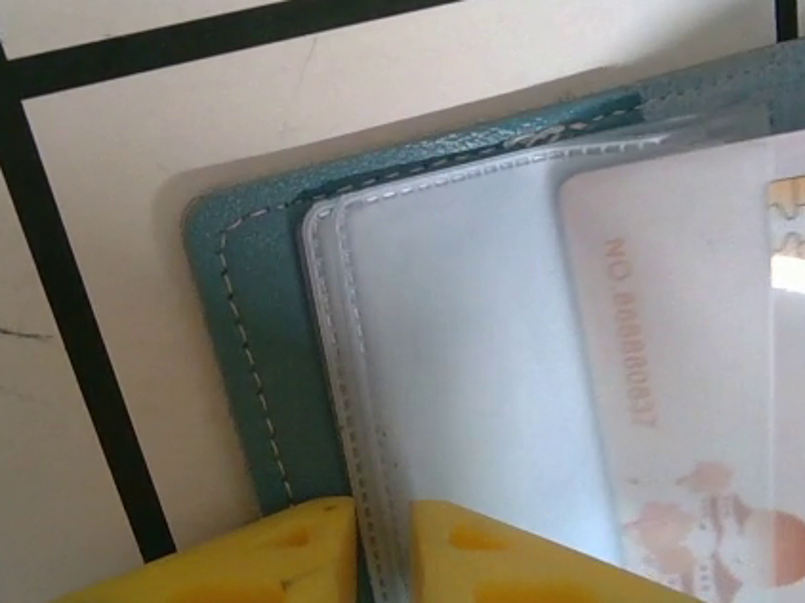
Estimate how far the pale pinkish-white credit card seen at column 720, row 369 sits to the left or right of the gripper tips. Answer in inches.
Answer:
Around 1.7 inches to the right.
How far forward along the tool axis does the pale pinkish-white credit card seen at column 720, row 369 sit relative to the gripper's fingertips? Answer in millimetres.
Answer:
That'd be 13 millimetres.
